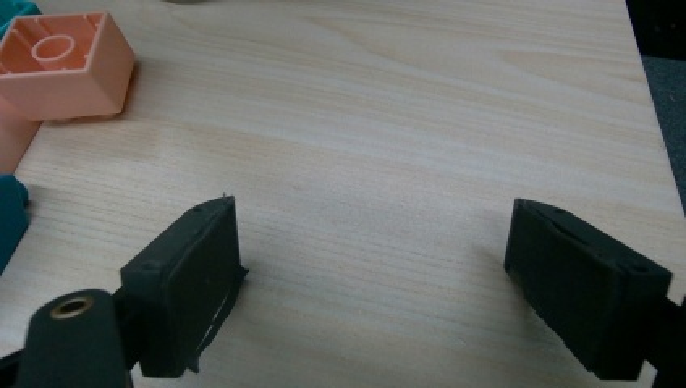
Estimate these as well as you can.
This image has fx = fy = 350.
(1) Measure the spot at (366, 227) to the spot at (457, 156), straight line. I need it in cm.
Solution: 4.2 cm
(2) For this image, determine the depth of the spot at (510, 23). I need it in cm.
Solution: 15.9 cm
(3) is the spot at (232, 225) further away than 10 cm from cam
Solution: No
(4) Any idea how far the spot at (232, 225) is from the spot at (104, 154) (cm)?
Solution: 7.2 cm
